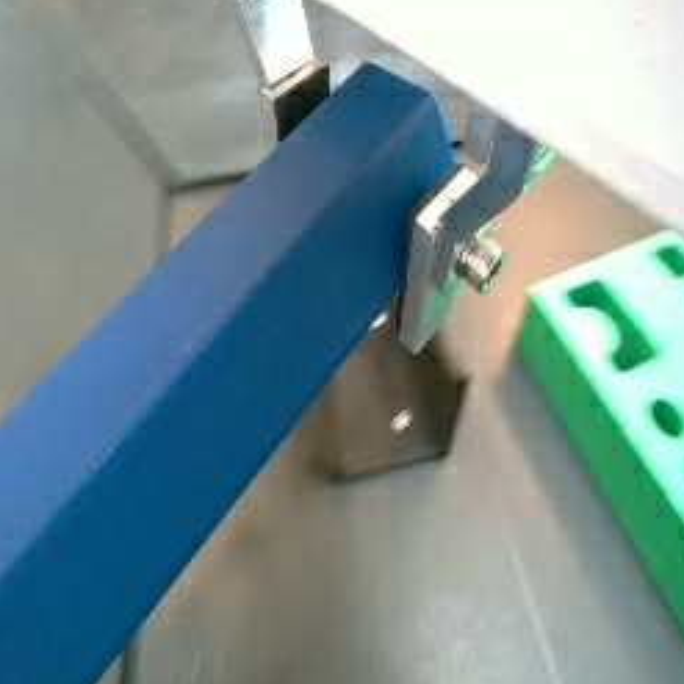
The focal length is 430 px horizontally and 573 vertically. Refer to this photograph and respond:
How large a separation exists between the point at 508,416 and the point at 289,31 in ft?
0.908

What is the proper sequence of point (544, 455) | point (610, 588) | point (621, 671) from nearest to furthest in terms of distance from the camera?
1. point (621, 671)
2. point (610, 588)
3. point (544, 455)

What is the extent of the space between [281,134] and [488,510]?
24.6 cm

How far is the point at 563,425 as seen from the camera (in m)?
0.327

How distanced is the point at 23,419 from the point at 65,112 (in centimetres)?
42.3

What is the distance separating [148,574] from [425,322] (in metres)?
0.086

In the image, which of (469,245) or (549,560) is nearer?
(469,245)

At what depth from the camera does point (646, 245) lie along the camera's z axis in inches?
13.77

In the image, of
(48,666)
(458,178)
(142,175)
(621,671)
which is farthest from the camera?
(142,175)

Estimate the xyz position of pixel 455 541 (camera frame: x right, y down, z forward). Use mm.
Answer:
(76, 100, 290)

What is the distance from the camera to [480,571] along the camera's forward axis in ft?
0.918

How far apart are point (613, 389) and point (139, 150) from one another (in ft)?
1.571

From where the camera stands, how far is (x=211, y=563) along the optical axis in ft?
0.938

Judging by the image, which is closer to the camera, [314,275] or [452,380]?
[314,275]

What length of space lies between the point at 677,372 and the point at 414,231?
276 millimetres

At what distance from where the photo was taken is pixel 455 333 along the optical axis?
374mm

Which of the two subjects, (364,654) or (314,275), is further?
(364,654)

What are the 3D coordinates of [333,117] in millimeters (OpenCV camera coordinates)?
(-2, -47, 120)

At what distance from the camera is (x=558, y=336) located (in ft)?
1.027

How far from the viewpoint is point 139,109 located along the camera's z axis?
46.6cm

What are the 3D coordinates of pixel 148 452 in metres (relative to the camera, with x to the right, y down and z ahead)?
(-0.040, 0.017, 0.089)

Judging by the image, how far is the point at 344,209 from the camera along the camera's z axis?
108mm

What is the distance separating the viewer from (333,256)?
109mm
